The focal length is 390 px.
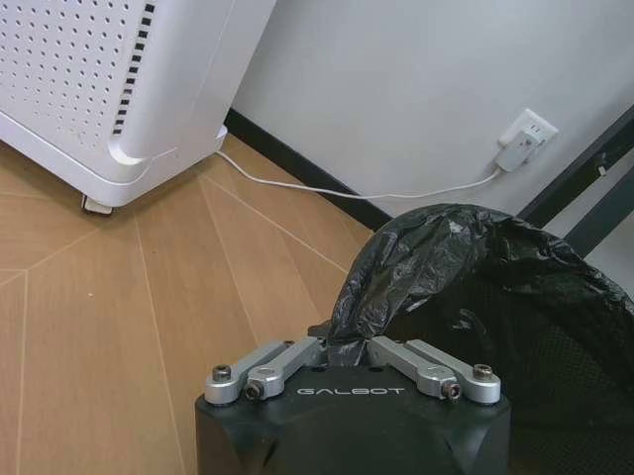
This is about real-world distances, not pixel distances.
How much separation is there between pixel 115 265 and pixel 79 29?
0.296 meters

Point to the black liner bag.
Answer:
(396, 268)

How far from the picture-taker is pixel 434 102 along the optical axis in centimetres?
84.2

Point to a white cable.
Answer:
(327, 191)

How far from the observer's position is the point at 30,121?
1.631 ft

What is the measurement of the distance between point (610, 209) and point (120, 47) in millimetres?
696

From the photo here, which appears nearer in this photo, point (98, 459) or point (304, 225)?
point (98, 459)

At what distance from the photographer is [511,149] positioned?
81.9 cm

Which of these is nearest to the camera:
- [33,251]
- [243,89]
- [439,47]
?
[33,251]

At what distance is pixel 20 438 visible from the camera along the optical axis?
0.362 m

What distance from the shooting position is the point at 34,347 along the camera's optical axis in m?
0.420

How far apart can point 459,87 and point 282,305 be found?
582mm

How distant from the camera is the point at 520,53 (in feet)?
2.488

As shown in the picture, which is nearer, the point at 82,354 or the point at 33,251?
the point at 82,354

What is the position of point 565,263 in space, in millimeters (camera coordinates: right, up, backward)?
(156, -12, -246)

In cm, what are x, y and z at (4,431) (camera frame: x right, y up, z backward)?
(-29.3, -17.4, -36.0)

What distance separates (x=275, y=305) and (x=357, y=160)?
0.457 m

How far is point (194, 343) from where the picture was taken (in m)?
0.524

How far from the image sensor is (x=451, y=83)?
81.6cm
